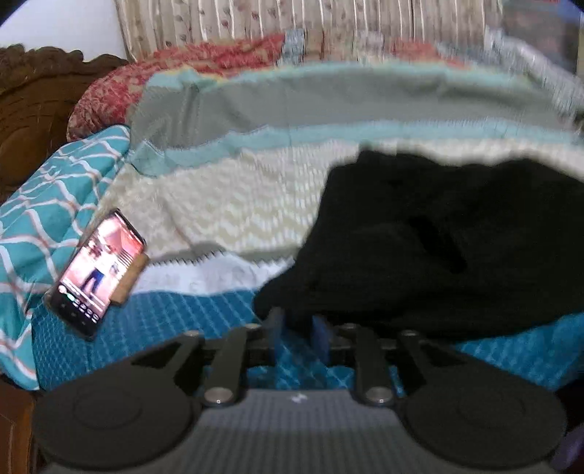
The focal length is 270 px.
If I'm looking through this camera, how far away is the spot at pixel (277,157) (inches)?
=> 17.9 in
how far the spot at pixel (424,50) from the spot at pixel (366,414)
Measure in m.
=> 1.293 m
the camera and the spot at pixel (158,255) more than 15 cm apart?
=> Yep
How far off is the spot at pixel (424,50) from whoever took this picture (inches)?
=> 32.9 in
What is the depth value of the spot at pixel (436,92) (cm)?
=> 58.8 cm
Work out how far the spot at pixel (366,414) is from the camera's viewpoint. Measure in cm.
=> 5.2 cm
